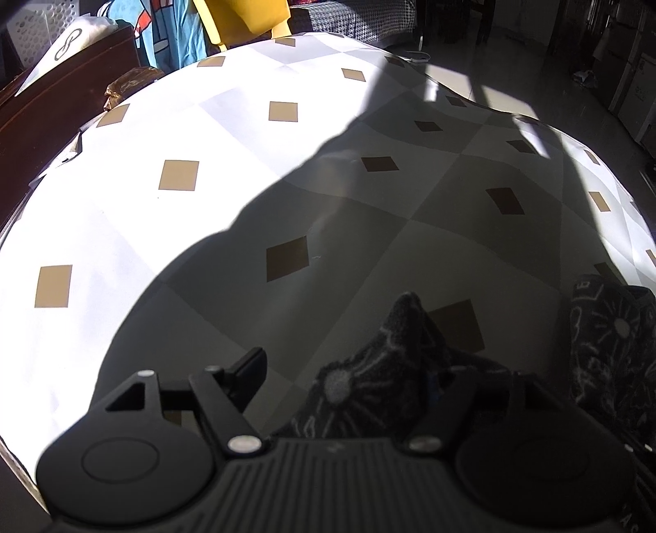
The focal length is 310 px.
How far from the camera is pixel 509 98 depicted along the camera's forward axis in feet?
3.485

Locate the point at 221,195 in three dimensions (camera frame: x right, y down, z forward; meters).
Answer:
(-0.118, -0.101, 0.297)

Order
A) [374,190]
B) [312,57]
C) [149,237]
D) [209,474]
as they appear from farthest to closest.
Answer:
[312,57]
[374,190]
[149,237]
[209,474]

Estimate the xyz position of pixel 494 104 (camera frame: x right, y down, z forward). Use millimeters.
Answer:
(650, -767, 969)

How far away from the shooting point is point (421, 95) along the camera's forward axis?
45.3cm

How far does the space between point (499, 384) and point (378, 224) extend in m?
0.207

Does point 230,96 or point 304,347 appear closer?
point 304,347

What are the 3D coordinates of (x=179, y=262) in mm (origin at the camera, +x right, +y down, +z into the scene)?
(-143, -27, 259)

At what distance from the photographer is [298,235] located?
0.926ft

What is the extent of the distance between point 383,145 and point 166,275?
29.7 centimetres

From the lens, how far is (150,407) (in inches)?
2.96

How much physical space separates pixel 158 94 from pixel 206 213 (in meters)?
0.221

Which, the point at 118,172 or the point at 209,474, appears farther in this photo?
the point at 118,172

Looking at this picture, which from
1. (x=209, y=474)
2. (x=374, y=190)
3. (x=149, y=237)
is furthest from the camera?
(x=374, y=190)

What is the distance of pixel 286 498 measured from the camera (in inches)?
1.86

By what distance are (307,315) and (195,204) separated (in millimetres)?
169

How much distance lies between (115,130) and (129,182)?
0.322 ft

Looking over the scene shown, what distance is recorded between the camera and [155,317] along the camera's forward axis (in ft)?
0.763

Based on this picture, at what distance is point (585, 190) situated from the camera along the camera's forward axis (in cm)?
32.5

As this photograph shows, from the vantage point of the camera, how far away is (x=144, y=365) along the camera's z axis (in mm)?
211

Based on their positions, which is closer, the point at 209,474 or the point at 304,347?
the point at 209,474

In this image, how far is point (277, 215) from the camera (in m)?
0.300

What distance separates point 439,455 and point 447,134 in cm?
46.3
